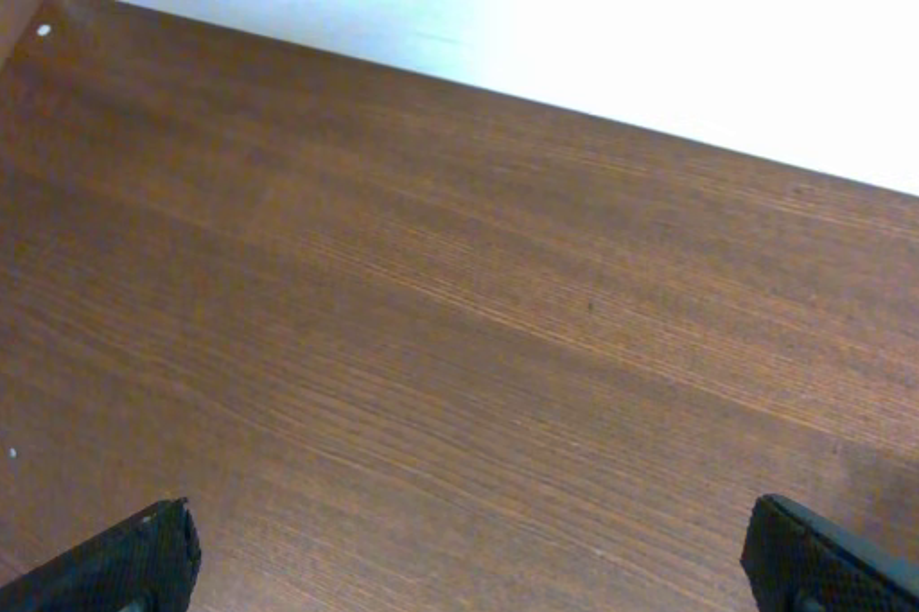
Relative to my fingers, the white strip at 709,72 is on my right.
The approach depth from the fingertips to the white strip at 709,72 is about 27 centimetres.
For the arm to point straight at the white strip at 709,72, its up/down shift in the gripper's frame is 6 centimetres up.
